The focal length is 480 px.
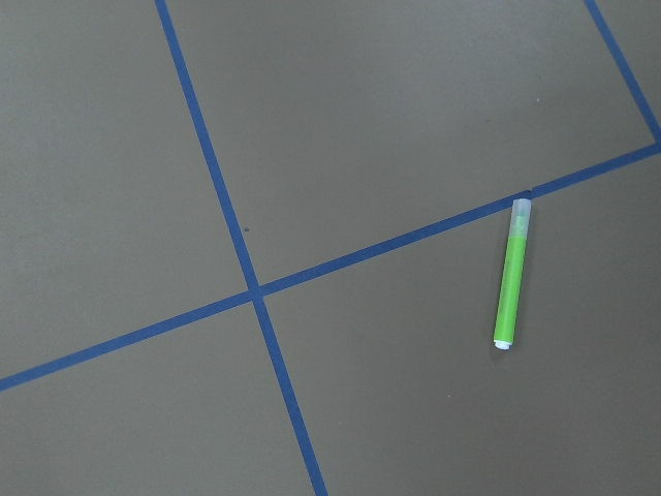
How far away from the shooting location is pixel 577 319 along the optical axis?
1.385ft

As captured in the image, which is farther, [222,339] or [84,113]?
[84,113]

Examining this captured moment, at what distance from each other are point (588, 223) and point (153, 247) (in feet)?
1.315

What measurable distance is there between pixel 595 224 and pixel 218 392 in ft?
1.217

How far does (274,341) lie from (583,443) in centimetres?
27.8

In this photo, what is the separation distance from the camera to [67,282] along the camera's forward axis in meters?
0.445

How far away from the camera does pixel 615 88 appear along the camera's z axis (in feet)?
1.503

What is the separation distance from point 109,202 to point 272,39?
0.225m

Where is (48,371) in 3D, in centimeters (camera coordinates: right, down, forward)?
(-25.5, 10.9, 43.1)

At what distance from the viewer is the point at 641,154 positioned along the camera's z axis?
446 millimetres

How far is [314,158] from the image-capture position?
0.457 metres

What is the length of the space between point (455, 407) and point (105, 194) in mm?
377

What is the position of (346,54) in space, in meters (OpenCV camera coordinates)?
(0.016, -0.194, 0.475)

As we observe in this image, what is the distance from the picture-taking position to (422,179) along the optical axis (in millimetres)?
449

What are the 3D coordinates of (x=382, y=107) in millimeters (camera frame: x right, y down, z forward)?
(50, -137, 463)

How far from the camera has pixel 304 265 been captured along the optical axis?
1.443ft

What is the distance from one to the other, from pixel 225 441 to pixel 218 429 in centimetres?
1.2

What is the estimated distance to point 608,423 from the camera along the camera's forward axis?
0.406 m

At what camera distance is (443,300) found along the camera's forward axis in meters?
0.429

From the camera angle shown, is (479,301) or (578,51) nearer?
(479,301)

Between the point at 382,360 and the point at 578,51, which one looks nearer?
the point at 382,360
